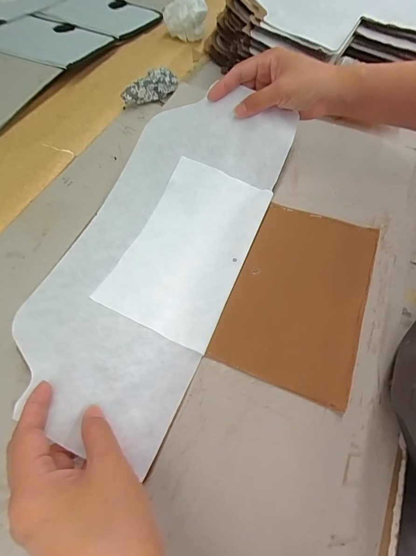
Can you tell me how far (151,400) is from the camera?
24.1 cm

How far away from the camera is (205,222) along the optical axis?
1.112ft

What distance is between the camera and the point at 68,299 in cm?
28.6

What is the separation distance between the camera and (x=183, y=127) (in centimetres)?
35.5

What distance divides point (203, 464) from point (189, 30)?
0.649 metres

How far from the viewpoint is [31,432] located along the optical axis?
18.7 centimetres

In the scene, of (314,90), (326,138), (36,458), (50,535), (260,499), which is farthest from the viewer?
(326,138)

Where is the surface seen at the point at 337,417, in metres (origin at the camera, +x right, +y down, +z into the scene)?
(0.110, 0.118, 0.249)

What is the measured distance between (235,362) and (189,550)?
0.138m

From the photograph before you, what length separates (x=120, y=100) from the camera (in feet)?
1.488

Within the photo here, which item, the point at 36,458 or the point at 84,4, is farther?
the point at 84,4

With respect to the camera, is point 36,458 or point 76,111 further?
point 76,111

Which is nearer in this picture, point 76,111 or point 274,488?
point 274,488

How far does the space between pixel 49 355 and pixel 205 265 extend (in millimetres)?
168

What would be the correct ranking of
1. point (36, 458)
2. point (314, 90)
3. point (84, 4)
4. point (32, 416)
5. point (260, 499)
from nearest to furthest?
point (36, 458), point (32, 416), point (260, 499), point (314, 90), point (84, 4)

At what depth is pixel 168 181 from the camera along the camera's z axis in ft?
1.164

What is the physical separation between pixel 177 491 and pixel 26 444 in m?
0.119

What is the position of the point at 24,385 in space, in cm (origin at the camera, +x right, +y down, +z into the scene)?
(-16.4, 9.6, 26.4)

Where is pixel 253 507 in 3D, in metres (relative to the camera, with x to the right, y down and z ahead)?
(0.035, 0.174, 0.223)

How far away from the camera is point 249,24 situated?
1.333ft

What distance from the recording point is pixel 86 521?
152mm

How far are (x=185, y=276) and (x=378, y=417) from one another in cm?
21.6

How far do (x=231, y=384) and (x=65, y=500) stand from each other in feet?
0.481
